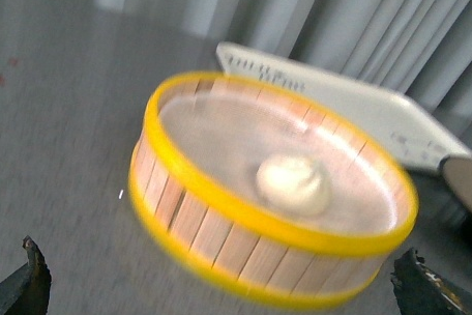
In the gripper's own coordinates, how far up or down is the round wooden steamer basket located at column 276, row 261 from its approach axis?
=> down by 3.7 inches
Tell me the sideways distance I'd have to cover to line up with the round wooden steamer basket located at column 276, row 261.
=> right by 1.9 inches
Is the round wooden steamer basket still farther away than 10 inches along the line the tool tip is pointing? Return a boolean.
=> false
